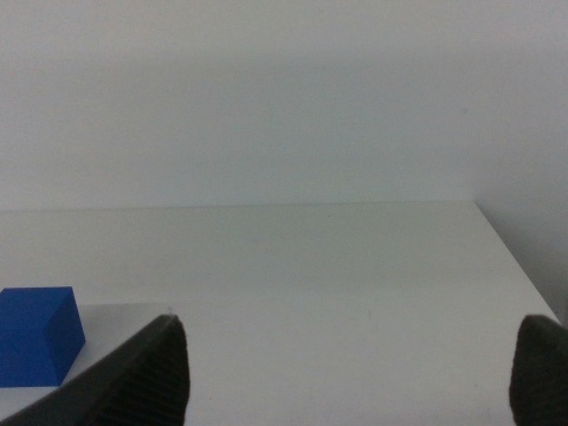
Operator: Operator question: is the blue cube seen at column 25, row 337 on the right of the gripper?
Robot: no
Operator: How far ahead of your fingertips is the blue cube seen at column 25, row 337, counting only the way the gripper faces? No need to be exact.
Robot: 0.20m
